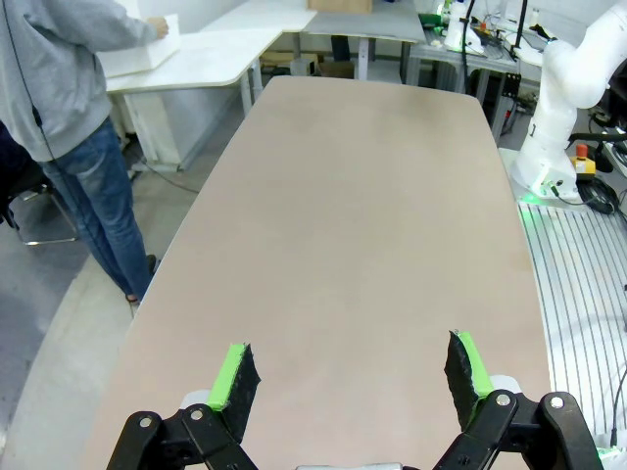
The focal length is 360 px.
I'm trying to tell which is farther from the camera, the basket near (143, 54) or the point at (225, 211).
The basket near (143, 54).
Pick the farther one: the point at (109, 218) or the point at (240, 355).
The point at (109, 218).
Camera distance of the point at (591, 41), in millimetres?
About 503 millimeters.
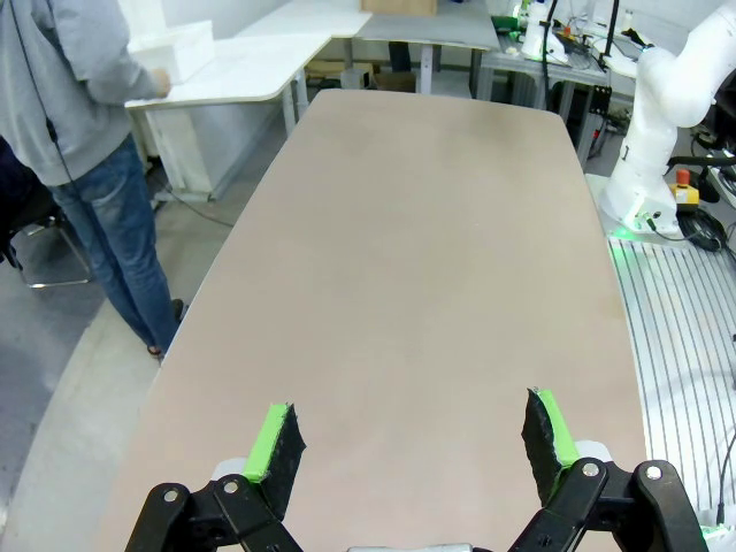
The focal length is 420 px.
I'm trying to tell which is farther from the camera, the basket near (173, 45) or the point at (214, 185).
The point at (214, 185).
Pick the farther one: the point at (119, 460) or the point at (530, 162).
The point at (119, 460).
Camera distance of the point at (658, 398), in millimetres?
About 571 millimeters.
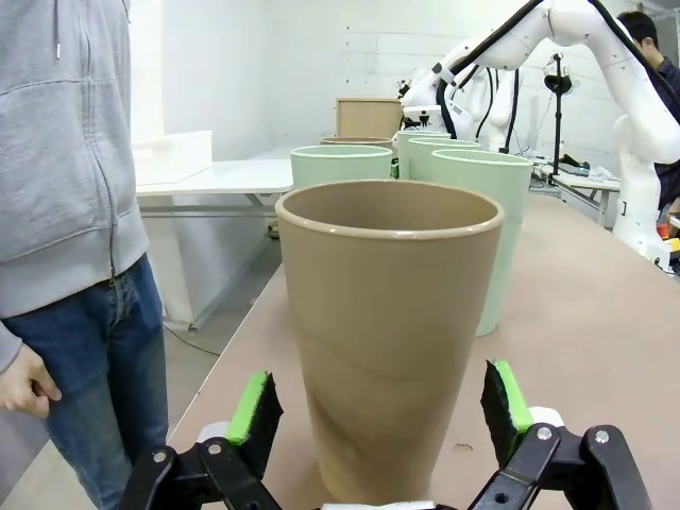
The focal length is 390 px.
I'm trying to tell which is farther from the camera, the brown cup near (388, 329) or the point at (157, 398).
The point at (157, 398).
Pick the farther one: the point at (625, 322) or the point at (521, 480).
The point at (625, 322).
Camera distance of the point at (255, 262), in millimetres?
About 2958 millimeters.
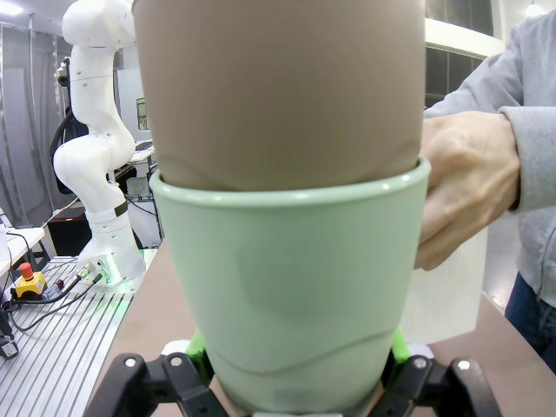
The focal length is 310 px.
I'm trying to tell which is farther from the camera, the bottom mint cup near (295, 287) or the point at (14, 148).
The point at (14, 148).
Pick the farther one: the point at (71, 240) or the point at (351, 275).
The point at (71, 240).
Camera distance of the point at (255, 281), in millimetres?
About 69 millimeters.
